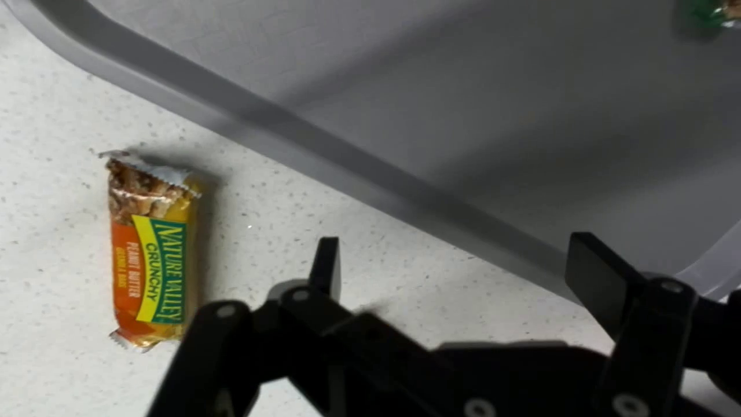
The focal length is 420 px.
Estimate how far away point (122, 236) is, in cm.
20.6
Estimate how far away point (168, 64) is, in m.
0.186
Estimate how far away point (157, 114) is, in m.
0.204
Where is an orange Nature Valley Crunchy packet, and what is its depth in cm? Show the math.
Position in the image: (153, 190)
Edges: (113, 251), (193, 247)
Apparent span = sqrt((193 - 113)^2 + (251 - 247)^2) = 80 px
Actual span ≈ 3.9 cm
Depth = focal length * actual span / apparent span = 420 * 3.9 / 80 = 20.5 cm
